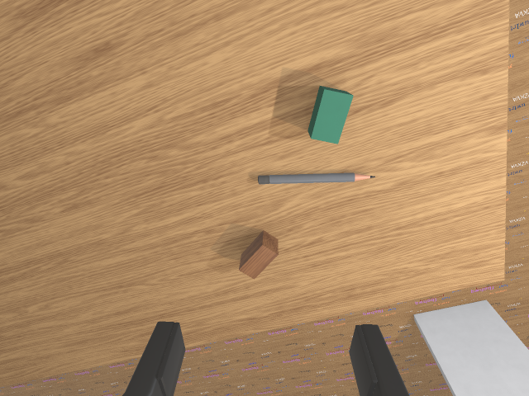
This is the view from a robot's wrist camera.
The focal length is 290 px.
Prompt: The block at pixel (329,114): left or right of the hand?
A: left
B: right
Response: B

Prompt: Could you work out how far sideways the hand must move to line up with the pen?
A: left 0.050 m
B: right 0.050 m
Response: B

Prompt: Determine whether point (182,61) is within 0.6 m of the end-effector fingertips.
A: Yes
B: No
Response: A

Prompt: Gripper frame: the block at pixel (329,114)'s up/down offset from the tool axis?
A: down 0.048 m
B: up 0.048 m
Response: B

